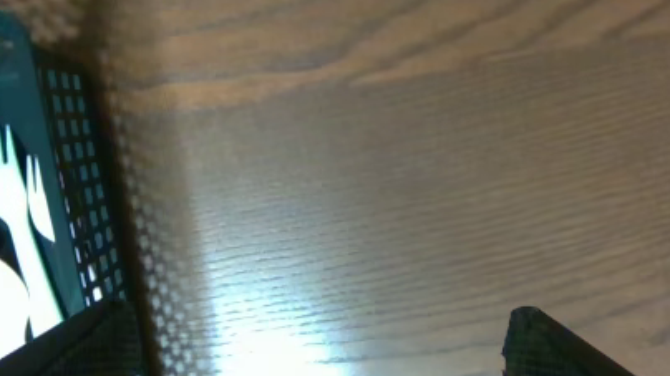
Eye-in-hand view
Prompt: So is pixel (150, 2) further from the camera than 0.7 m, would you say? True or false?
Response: False

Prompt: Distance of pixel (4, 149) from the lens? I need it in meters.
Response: 0.302 m

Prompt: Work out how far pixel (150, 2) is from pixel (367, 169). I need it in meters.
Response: 0.158 m

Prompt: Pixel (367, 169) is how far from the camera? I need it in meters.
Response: 0.313 m

